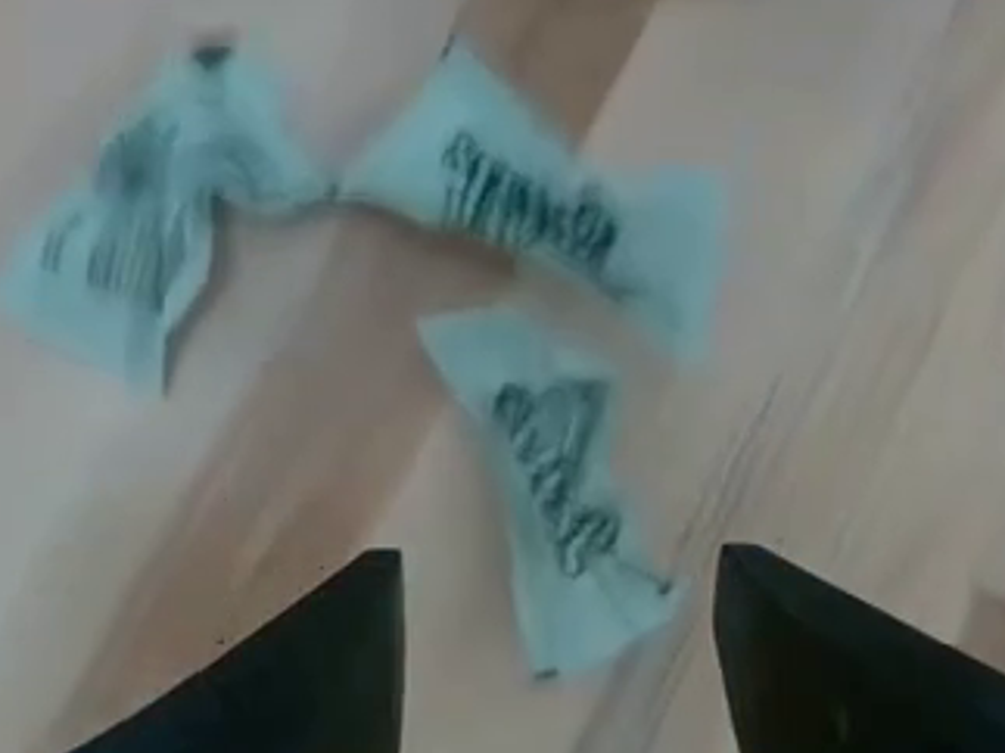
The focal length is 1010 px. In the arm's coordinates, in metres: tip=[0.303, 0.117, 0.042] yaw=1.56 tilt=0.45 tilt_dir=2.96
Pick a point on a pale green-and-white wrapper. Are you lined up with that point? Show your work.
Pale green-and-white wrapper: pixel (530, 387)
Where the gripper would land: (529, 574)
Offset right in the image ≈ 0.001 m
Offset up in the image ≈ 0.028 m
Image right, in the arm's axes = (cos(yaw), sin(yaw)) = (cos(1.56), sin(1.56)) = (0.011, 1.000)
Image up, in the arm's axes = (-sin(yaw), cos(yaw)) = (-1.000, 0.011)
Move = offset right * image right + offset up * image up = 0.001 * (0.011, 1.000) + 0.028 * (-1.000, 0.011) = (-0.028, 0.001) m
New position = tip + move = (0.303, 0.117) + (-0.028, 0.001) = (0.275, 0.118) m
Length of the move = sqrt((-0.028)^2 + 0.001^2) = 0.028 m
Lined up (within 0.02 m)? 0.028 >= 0.02, so no
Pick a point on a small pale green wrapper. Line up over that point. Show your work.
Small pale green wrapper: pixel (104, 281)
Where the gripper would land: (529, 574)
Offset right in the image ≈ -0.061 m
Offset up in the image ≈ 0.043 m
Image right, in the arm's axes = (cos(yaw), sin(yaw)) = (cos(1.56), sin(1.56)) = (0.011, 1.000)
Image up, in the arm's axes = (-sin(yaw), cos(yaw)) = (-1.000, 0.011)
Move = offset right * image right + offset up * image up = -0.061 * (0.011, 1.000) + 0.043 * (-1.000, 0.011) = (-0.044, -0.061) m
New position = tip + move = (0.303, 0.117) + (-0.044, -0.061) = (0.259, 0.056) m
Length of the move = sqrt((-0.044)^2 + (-0.061)^2) = 0.075 m
Lined up already (within 0.02 m)? 0.075 >= 0.02, so no
